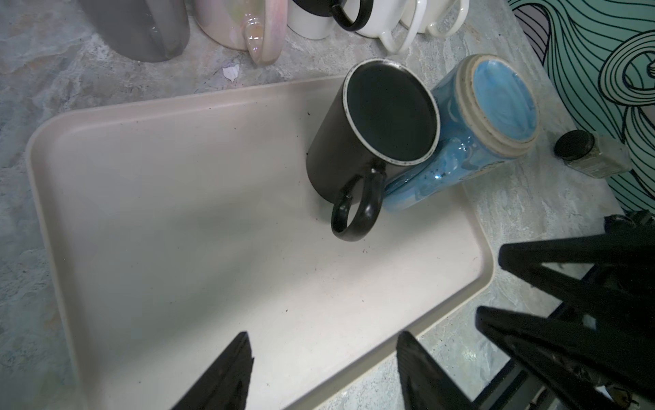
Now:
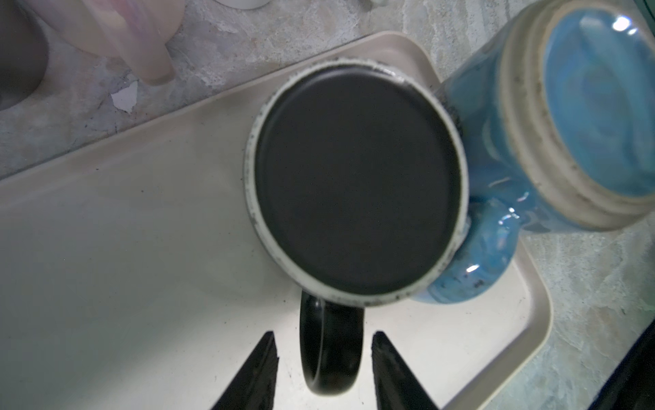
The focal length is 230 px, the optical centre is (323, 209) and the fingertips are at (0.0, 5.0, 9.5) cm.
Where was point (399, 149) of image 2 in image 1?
[408, 104]
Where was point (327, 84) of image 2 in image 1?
[377, 68]
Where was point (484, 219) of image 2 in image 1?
[447, 148]
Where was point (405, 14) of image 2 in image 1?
[407, 63]
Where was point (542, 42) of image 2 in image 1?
[473, 67]
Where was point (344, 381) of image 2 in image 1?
[366, 225]
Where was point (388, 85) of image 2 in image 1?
[404, 75]
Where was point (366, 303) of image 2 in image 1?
[391, 160]
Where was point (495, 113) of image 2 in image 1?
[453, 96]
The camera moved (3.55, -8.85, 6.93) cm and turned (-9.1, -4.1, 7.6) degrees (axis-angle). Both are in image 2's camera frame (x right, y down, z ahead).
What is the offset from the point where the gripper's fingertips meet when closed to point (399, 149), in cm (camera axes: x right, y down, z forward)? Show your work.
In image 1: (408, 104)
Lens distortion: small, but non-square pixels can throw off triangulation
Depth by eye ~ 8.5 cm
Right of the camera = (x - centre x) * depth / focal length = (399 - 323) * 8.5 / 230 = 2.8 cm
Down from the camera = (y - centre y) * depth / focal length = (149 - 209) * 8.5 / 230 = -2.2 cm
Offset = (right, down, depth) - fingertips = (2.8, -2.2, 8.5) - (0.0, 5.0, 9.5) = (2.8, -7.2, -1.0) cm
Would the fingertips close on that exact spot? no
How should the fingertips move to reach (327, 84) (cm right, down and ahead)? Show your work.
In image 1: (377, 68)
Lens distortion: small, but non-square pixels can throw off triangulation
Depth by eye ~ 8.1 cm
Right of the camera ~ 0.1 cm
Down from the camera ~ -4.1 cm
Offset = (right, down, depth) - fingertips = (0.1, -4.1, 8.1) - (0.0, 5.0, 9.5) = (0.1, -9.1, -1.4) cm
Would the fingertips close on that exact spot? no
